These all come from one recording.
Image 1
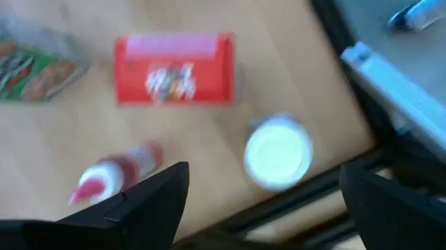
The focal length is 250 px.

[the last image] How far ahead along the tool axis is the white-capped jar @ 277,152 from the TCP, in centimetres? 5.2 centimeters
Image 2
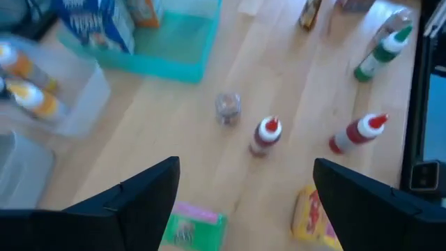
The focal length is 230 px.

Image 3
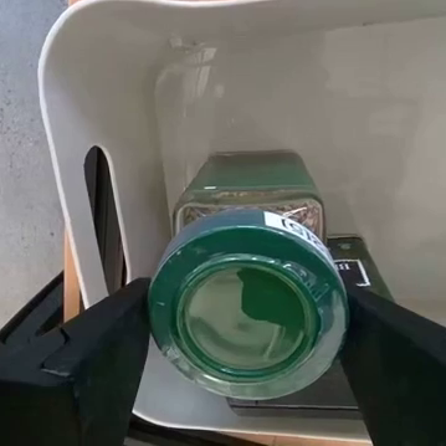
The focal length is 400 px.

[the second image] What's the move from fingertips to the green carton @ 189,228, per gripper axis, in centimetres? 4.5 centimeters to the left; 11.1 centimeters down; 7.6 centimeters forward
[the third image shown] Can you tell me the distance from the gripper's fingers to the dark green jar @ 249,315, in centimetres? 2.0 centimeters
